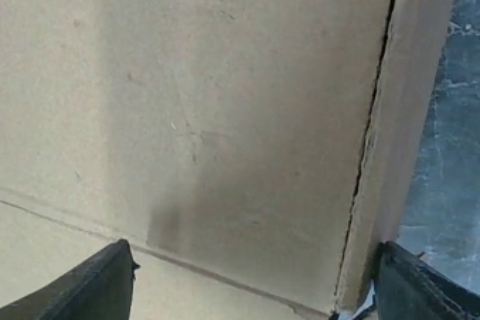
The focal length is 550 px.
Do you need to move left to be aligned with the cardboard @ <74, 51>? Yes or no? Yes
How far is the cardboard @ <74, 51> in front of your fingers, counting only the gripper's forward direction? Still 4 centimetres.
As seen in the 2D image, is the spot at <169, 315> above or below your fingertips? In the 2D image, the spot at <169, 315> is below the fingertips.
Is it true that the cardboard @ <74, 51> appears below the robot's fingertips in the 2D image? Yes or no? No.
